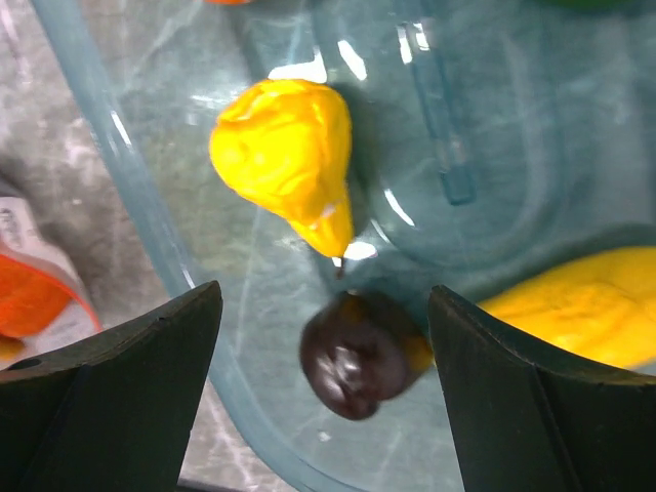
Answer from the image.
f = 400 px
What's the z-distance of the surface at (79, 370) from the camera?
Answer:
Approximately 7 centimeters.
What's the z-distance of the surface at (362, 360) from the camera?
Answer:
Approximately 19 centimeters.
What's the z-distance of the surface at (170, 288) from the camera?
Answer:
Approximately 29 centimeters.
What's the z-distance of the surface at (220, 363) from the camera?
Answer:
Approximately 30 centimeters.
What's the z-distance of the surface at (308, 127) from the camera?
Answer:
Approximately 16 centimeters.
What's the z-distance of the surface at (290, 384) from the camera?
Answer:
Approximately 28 centimeters.
